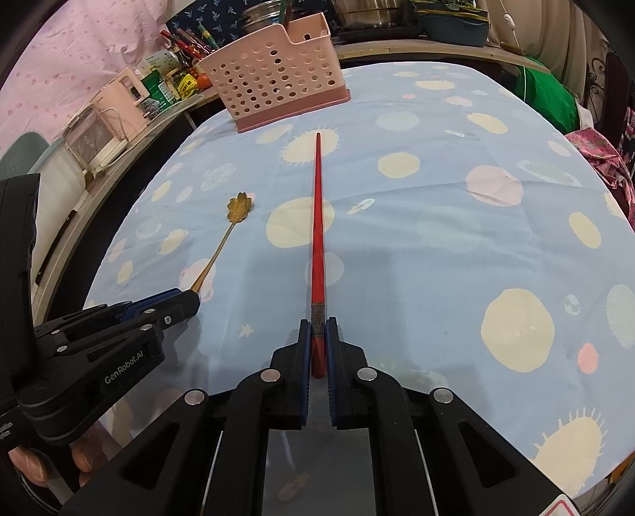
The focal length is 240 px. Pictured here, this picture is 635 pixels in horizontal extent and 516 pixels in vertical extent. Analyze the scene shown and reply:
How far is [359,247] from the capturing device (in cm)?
15.0

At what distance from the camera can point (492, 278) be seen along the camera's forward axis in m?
0.111

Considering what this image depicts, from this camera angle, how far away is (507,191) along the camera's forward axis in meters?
0.134

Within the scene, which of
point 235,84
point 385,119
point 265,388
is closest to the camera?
point 265,388

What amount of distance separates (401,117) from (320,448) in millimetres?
292

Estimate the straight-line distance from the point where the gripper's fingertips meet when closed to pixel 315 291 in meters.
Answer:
0.024

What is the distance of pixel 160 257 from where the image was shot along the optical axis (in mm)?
218

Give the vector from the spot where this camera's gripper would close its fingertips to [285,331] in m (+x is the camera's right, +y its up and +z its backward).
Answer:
(-0.020, 0.000, -0.006)

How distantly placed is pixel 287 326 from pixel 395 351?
6.1 centimetres

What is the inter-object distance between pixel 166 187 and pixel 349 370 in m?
0.381

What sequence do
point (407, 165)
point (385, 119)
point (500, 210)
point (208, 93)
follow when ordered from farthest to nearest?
1. point (208, 93)
2. point (385, 119)
3. point (407, 165)
4. point (500, 210)

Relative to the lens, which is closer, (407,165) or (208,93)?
(407,165)

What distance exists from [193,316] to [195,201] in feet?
0.506

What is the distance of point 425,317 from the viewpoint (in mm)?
115

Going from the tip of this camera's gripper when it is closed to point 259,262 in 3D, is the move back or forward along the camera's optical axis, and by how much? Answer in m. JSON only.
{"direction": "forward", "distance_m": 0.040}

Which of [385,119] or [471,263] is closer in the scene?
[471,263]

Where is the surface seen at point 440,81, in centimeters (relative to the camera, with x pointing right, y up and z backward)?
(19.1, 29.3, -27.0)

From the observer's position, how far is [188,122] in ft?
1.958

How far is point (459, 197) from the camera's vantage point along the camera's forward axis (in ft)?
0.474

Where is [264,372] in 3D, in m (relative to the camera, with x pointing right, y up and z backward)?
(-0.019, -0.036, -0.077)

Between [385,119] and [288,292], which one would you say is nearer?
[288,292]

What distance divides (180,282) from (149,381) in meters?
0.089

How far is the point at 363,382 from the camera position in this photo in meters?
0.072

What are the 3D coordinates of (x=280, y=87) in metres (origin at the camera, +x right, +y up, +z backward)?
(-0.053, 0.247, -0.271)

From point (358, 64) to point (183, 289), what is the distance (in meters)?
0.628

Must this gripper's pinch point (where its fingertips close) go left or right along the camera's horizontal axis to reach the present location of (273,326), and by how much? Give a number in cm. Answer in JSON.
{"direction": "left", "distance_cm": 2.8}

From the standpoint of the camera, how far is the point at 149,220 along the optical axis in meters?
0.277
